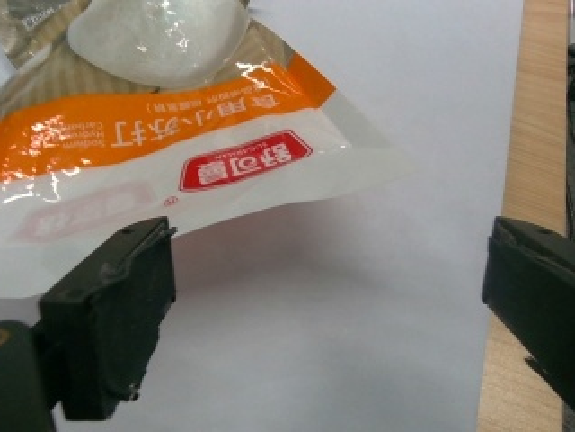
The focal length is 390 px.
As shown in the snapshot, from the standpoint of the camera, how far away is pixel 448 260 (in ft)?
0.558

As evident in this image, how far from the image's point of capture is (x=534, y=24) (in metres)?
0.277

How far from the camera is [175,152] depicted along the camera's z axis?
0.492ft

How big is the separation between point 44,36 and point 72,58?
1.75 inches

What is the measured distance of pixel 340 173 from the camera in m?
0.135

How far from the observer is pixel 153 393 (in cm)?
14.1

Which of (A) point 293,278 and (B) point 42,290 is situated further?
(A) point 293,278

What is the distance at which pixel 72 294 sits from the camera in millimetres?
67

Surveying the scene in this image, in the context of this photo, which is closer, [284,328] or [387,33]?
[284,328]

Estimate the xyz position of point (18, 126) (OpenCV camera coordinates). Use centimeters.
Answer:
(-10.8, -3.6, 15.8)

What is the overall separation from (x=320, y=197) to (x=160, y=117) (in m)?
0.083

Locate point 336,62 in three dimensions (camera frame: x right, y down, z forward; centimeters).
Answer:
(3.0, -9.1, 23.1)

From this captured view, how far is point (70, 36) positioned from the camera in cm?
18.9

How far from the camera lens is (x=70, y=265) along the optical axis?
0.122m

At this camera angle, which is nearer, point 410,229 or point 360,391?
point 360,391

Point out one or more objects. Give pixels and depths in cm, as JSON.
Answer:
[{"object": "packet", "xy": [150, 135], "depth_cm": 16.1}]

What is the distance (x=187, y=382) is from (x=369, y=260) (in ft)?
0.286

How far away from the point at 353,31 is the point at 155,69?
0.433 feet
